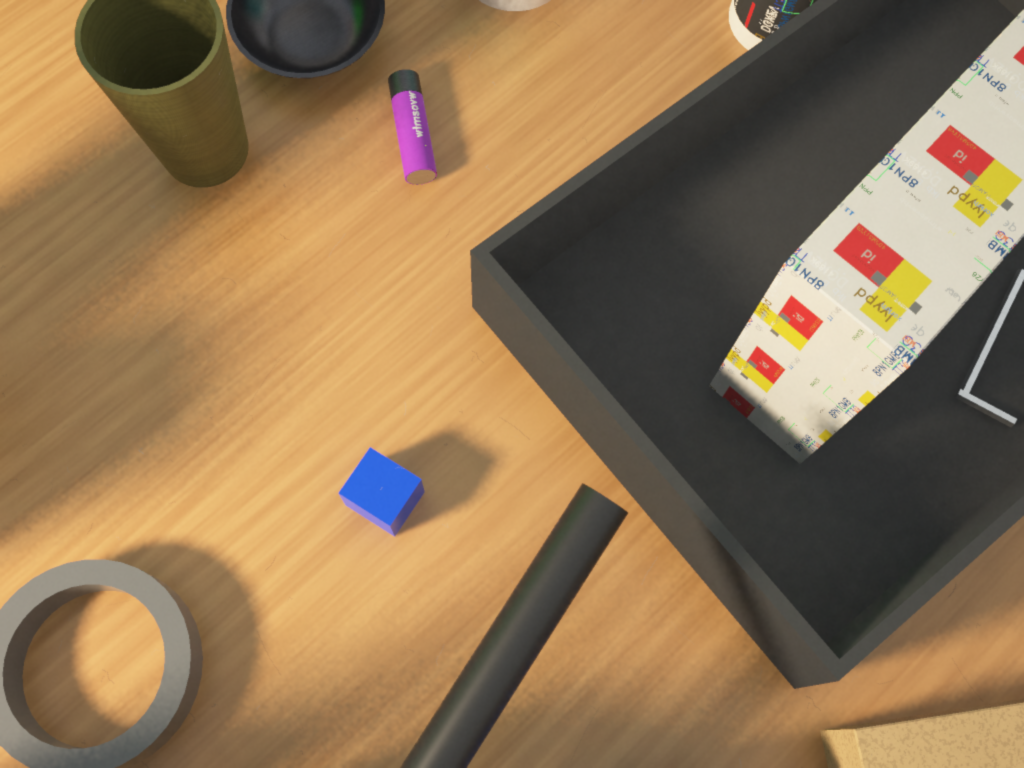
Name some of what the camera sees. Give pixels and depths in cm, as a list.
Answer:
- cup (161, 56): 59.9 cm

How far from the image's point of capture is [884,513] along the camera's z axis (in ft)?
1.920

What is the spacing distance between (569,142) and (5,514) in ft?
1.204

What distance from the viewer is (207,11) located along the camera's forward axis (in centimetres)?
55.7

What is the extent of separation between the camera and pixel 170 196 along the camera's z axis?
0.636 m

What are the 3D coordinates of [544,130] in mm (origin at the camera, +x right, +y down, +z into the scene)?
(19, -147, 653)

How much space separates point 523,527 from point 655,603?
77 mm

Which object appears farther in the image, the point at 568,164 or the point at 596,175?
the point at 568,164

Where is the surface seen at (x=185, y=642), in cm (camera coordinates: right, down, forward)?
(-15.6, 12.4, 53.8)

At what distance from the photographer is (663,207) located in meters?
0.636

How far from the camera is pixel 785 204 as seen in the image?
0.638 metres

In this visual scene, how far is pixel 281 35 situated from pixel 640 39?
213mm

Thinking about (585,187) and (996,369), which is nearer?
(585,187)

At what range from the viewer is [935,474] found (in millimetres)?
592

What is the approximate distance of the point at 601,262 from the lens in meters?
0.625

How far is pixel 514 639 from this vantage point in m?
0.434

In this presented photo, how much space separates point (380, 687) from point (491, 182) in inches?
11.18

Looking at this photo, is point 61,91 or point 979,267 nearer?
point 979,267
